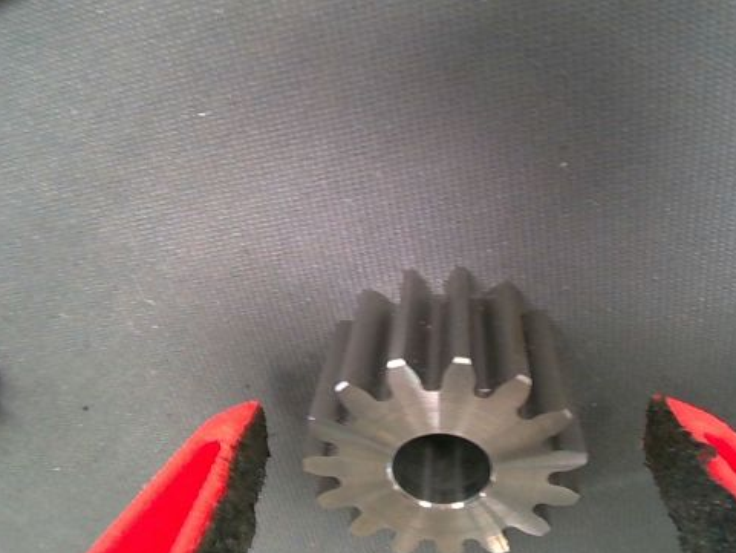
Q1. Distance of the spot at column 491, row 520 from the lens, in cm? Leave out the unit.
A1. 9.1

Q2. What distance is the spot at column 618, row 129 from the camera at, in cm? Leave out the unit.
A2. 8.3

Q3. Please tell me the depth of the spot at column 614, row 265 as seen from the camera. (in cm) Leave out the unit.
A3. 9.3

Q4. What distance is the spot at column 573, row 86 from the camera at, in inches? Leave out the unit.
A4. 3.2

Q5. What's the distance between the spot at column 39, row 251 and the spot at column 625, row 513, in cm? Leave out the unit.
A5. 12.5

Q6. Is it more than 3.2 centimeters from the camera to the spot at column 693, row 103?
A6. yes

